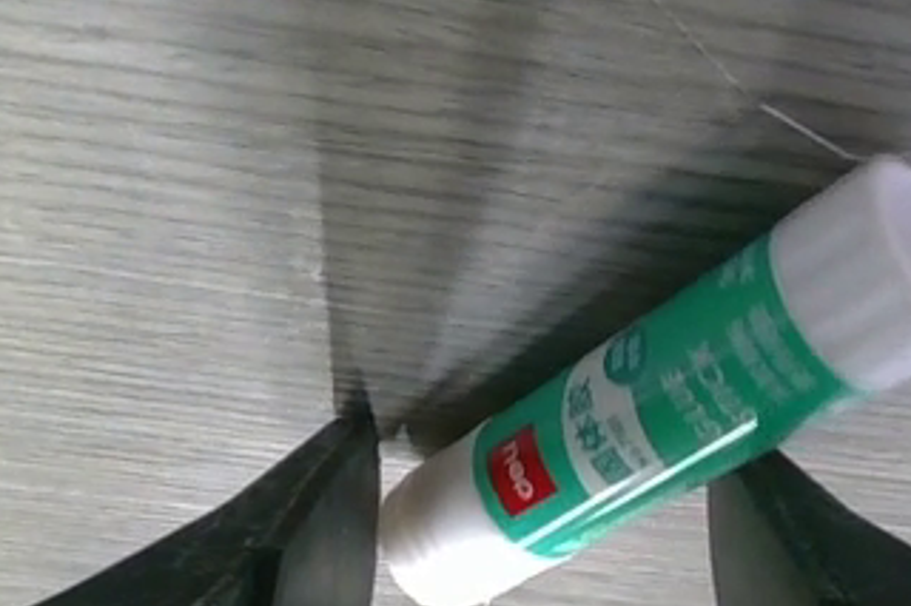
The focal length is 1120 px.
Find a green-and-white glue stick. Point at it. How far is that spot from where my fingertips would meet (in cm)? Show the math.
Where the fingertips would meet: at (544, 443), depth ≈ 14.9 cm
Green-and-white glue stick: at (690, 379), depth ≈ 11.6 cm
Forward = object depth - fingertip depth = 11.6 - 14.9 = -3.3 cm
Right of the fingertips ≈ 1.6 cm
Down from the fingertips ≈ -1.1 cm
Straight-line distance = √(forward² + right² + down²) = √((-3.3)² + 1.6² + (-1.1)²) = 3.8 cm
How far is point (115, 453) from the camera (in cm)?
15.6
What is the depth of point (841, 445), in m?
0.15
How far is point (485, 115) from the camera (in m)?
0.11
